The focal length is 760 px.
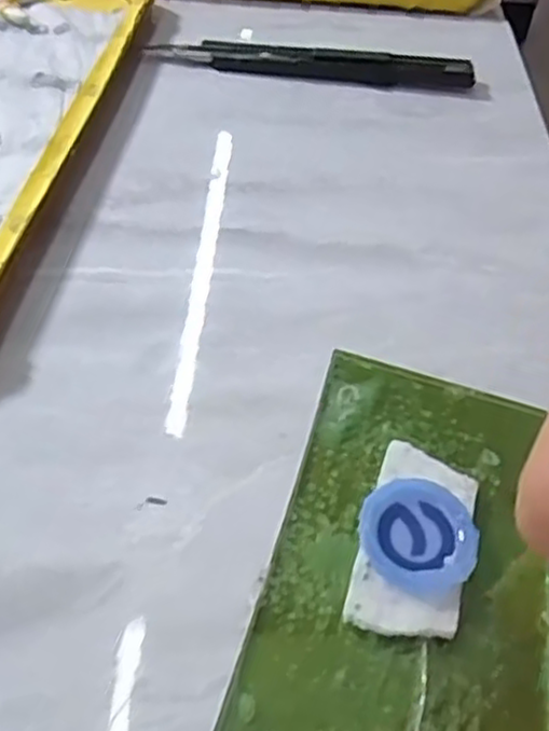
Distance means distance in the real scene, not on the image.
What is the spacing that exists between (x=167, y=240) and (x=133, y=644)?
13.0 cm

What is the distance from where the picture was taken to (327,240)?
0.262m

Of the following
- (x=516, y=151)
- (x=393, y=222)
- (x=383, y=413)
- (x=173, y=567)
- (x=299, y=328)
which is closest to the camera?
(x=173, y=567)

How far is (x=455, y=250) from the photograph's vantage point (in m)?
0.262

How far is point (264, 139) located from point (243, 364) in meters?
0.112

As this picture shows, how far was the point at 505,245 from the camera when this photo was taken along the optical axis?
265 millimetres

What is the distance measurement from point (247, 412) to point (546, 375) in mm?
89

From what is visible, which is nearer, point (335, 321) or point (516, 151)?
point (335, 321)

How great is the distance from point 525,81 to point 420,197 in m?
0.108

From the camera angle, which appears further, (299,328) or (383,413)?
(299,328)

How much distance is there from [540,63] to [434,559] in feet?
5.772

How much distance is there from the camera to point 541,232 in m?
0.270

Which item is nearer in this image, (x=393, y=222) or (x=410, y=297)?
(x=410, y=297)

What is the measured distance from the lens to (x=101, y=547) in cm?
19.1

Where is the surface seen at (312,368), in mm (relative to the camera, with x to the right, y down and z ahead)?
(11, 0, 226)

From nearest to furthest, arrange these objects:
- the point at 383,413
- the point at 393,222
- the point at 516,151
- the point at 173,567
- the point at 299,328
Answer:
the point at 173,567 → the point at 383,413 → the point at 299,328 → the point at 393,222 → the point at 516,151

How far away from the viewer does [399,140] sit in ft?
0.980

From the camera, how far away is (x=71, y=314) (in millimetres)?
233

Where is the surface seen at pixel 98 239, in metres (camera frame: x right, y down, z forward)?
(-0.059, -0.043, 0.255)

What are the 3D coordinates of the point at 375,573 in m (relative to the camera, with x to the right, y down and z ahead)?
(0.024, 0.047, 0.182)

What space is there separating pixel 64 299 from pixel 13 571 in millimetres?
85

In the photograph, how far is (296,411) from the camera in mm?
217

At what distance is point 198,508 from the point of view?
198 millimetres
